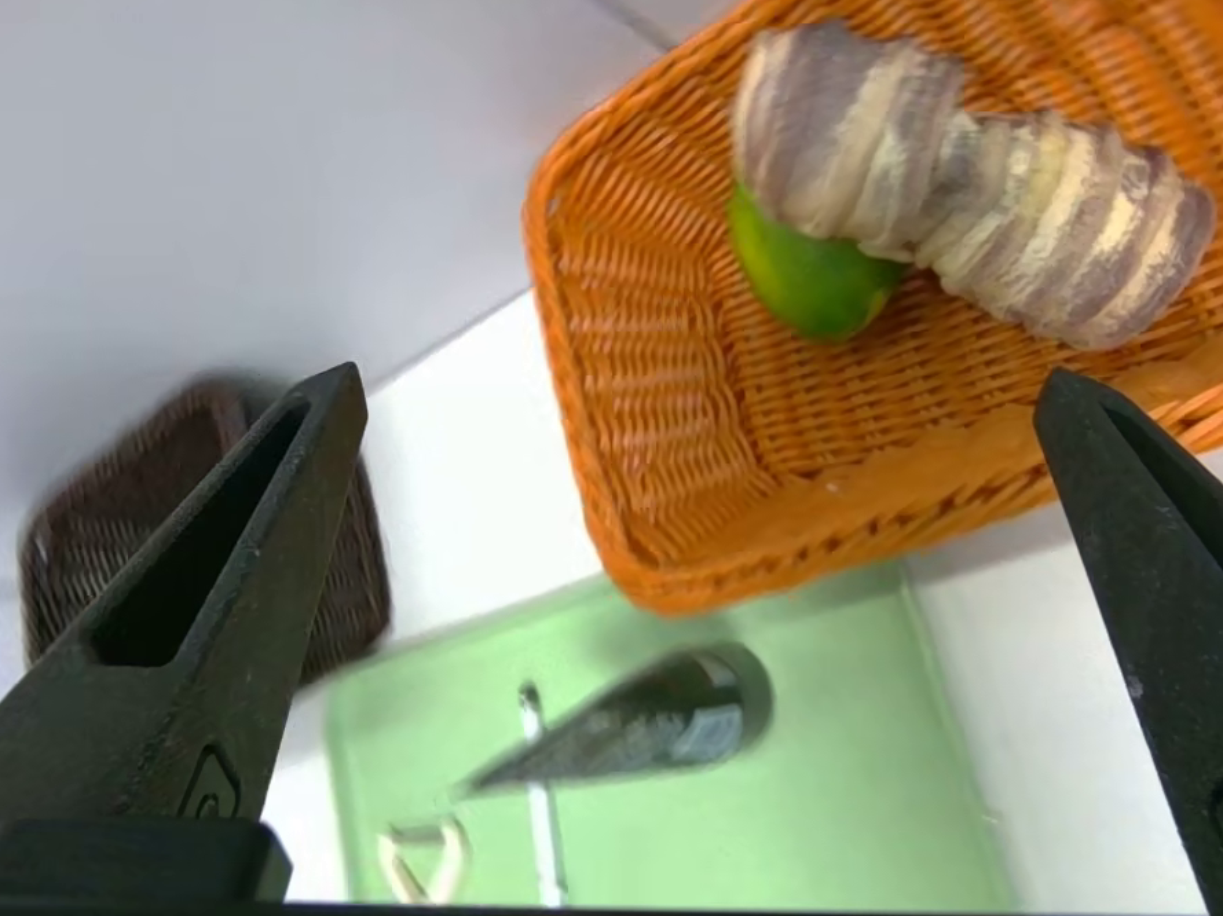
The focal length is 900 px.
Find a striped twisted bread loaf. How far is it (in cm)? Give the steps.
Position in the image: (970, 197)
Edges: (739, 86), (1191, 280)
Size in pixels = sqrt((1191 - 739)^2 + (280 - 86)^2) = 492 px
Real size ≈ 14.6 cm
Distance from the camera = focal length * real size / size in pixels = 900 * 14.6 / 492 = 26.7 cm
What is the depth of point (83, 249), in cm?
37.8
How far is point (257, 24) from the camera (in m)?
0.287
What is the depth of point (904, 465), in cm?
31.1
